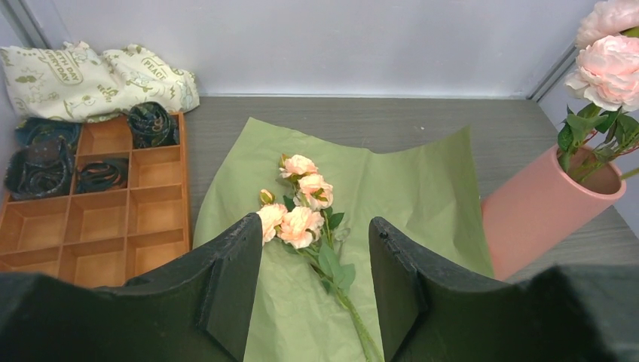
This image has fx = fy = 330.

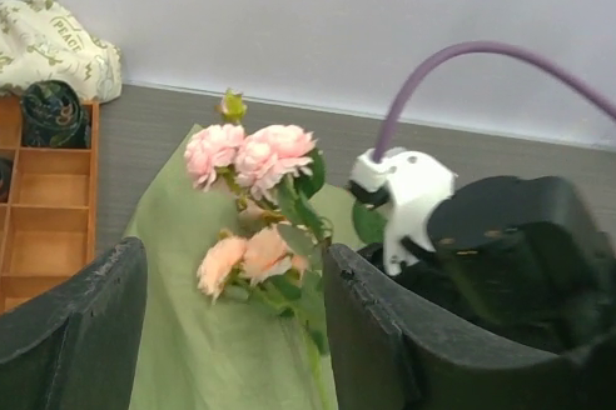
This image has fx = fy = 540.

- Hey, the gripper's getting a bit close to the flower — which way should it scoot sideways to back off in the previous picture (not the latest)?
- left
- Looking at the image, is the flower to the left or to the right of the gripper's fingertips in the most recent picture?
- left
